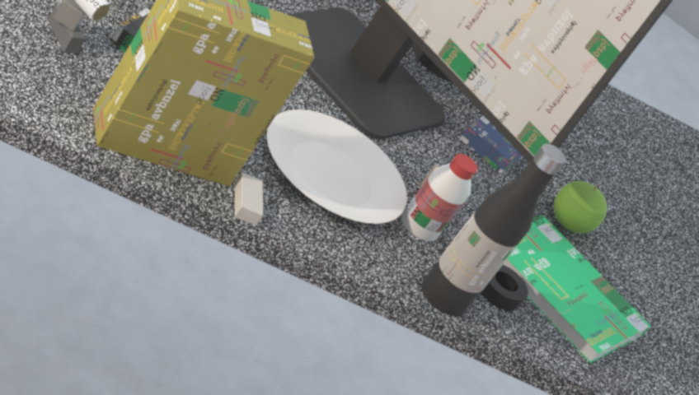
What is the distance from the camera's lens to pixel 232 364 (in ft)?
10.495

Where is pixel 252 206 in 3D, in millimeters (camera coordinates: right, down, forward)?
(-106, 9, 2171)

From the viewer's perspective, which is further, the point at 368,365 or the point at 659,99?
the point at 659,99

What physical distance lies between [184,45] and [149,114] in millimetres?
98

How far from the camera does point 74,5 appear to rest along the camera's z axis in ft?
7.262

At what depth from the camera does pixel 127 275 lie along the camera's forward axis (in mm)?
3225

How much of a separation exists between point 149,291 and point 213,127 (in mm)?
1119

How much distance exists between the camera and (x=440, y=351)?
3.517 m

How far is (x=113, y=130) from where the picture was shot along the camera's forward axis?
83.59 inches

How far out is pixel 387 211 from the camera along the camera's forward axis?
7.567 feet

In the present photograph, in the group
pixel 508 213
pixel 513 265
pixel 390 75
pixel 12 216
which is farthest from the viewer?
pixel 12 216

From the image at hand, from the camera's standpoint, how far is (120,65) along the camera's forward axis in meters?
2.138

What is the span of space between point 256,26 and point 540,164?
0.339 metres

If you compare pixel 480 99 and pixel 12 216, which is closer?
pixel 480 99

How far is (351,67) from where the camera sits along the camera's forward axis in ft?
8.254

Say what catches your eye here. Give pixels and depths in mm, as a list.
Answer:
- cube [70,14]: 2214 mm

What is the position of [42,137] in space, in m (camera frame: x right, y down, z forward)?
(-0.324, -0.064, 2.100)

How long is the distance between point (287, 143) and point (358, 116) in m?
0.153
